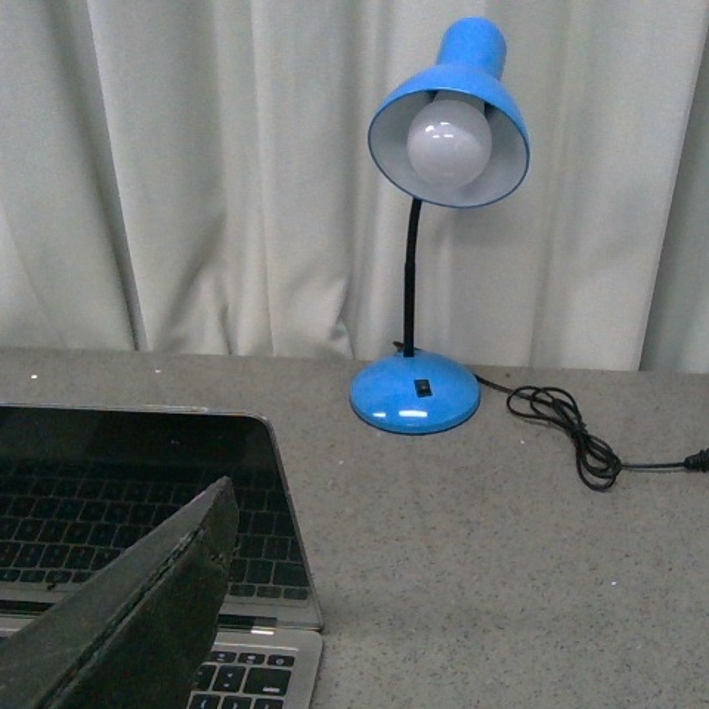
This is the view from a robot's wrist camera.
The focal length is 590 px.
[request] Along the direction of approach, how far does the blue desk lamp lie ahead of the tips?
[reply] 34.3 cm
